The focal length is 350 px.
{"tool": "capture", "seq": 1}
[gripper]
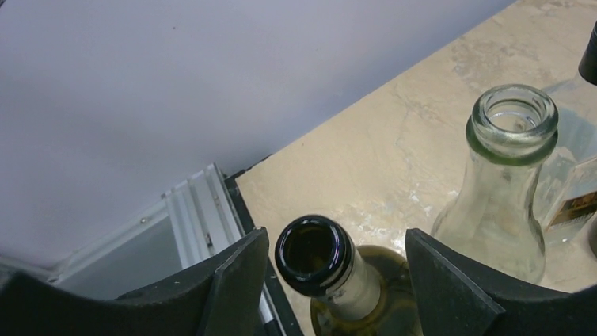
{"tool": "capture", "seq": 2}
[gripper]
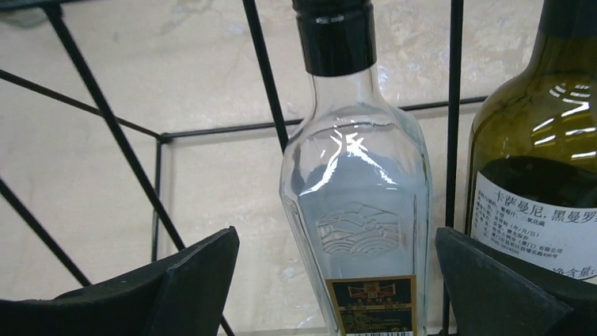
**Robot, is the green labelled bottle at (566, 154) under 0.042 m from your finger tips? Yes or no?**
no

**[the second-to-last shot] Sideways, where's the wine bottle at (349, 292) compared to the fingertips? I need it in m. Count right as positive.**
0.005

